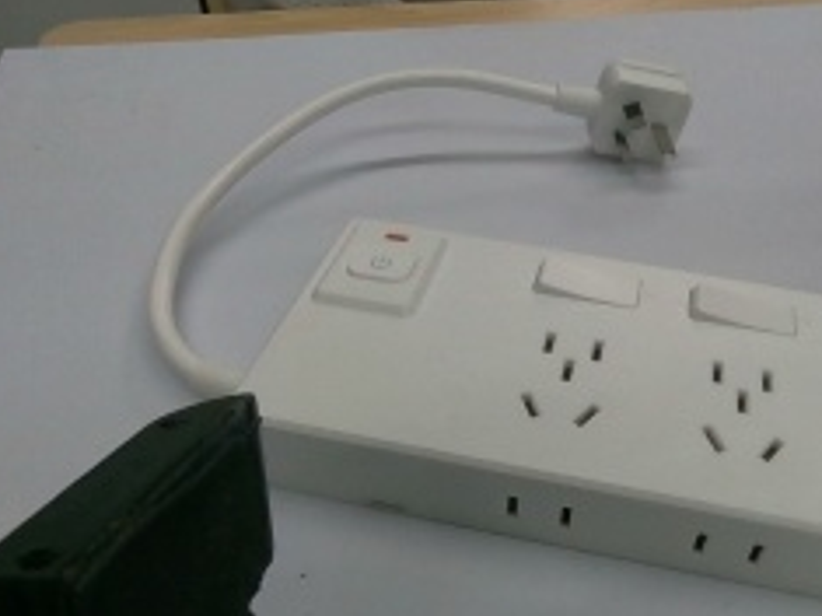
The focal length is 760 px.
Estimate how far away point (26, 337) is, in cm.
22.4
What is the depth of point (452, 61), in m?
0.379
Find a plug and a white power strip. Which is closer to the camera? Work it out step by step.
Plug: at (634, 106), depth: about 29.6 cm
White power strip: at (666, 418), depth: about 18.5 cm
Depths: 18.5 < 29.6
Answer: white power strip
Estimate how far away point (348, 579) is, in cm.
17.6
